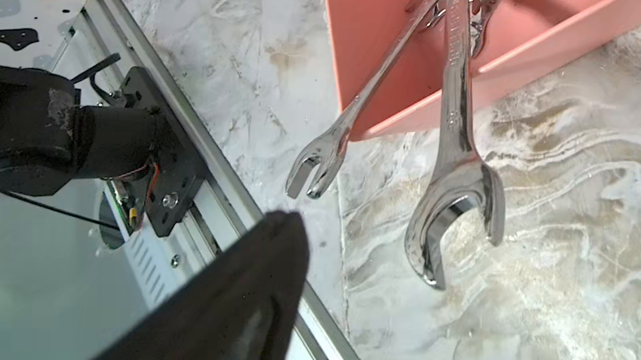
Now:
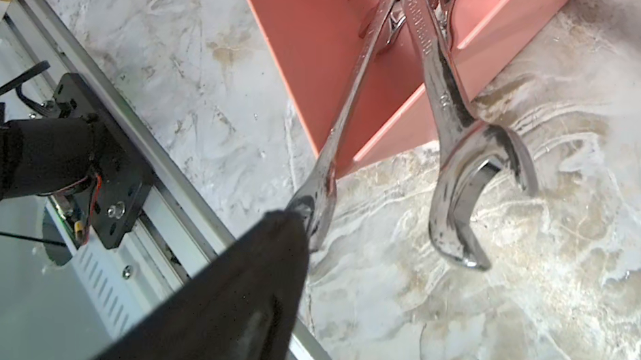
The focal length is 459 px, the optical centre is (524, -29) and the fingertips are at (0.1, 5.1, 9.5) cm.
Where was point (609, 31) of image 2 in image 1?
out of view
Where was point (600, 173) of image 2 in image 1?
out of view
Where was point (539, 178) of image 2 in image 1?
[578, 204]
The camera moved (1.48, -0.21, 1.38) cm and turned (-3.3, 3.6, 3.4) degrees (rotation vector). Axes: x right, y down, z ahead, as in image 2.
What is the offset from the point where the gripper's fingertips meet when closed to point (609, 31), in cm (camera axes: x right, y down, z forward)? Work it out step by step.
Same point in image 1: out of view, so can't triangulate
Estimated depth ≈ 28.3 cm
Right of the camera ≈ 5.2 cm
Down from the camera ≈ 3.4 cm
From the fingertips = (right, down, depth) − fingertips = (5.2, 3.4, 28.3) − (0.1, 5.1, 9.5) = (5.1, -1.7, 18.8) cm
Would the fingertips close on that exact spot? no
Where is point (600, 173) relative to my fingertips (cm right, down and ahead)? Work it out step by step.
Same point in image 1: out of view, so can't triangulate
Estimated depth ≈ 26.6 cm
Right of the camera ≈ 4.4 cm
Down from the camera ≈ 10.9 cm
From the fingertips = (right, down, depth) − fingertips = (4.4, 10.9, 26.6) − (0.1, 5.1, 9.5) = (4.3, 5.8, 17.1) cm
Would the fingertips close on that exact spot? no
